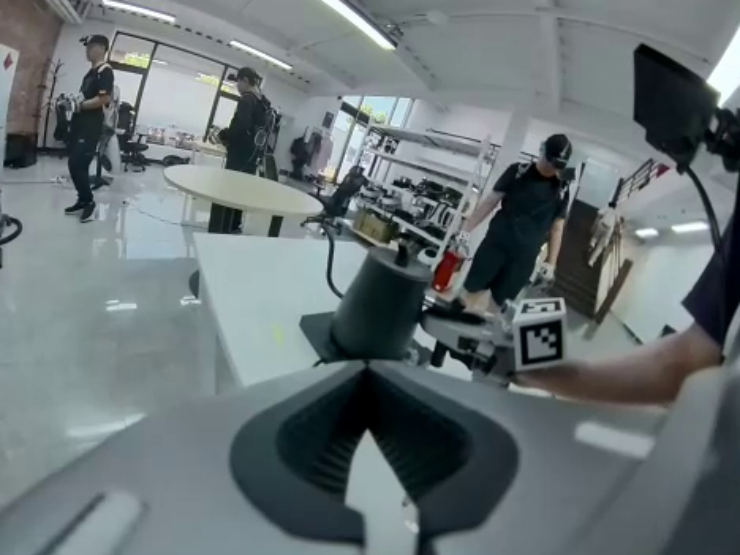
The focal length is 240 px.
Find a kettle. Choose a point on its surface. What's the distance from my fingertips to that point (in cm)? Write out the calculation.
Where the fingertips would meet: at (376, 353), depth ≈ 11.0 cm
Kettle: at (377, 318), depth ≈ 31.5 cm
Forward = object depth − fingertip depth = 31.5 − 11.0 = 20.5 cm
Right of the fingertips ≈ 1.4 cm
Down from the fingertips ≈ 4.8 cm
Straight-line distance = √(forward² + right² + down²) = √(20.5² + 1.4² + 4.8²) = 21.1 cm
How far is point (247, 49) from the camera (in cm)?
313.6
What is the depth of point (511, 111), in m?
2.641
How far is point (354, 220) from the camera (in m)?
3.665
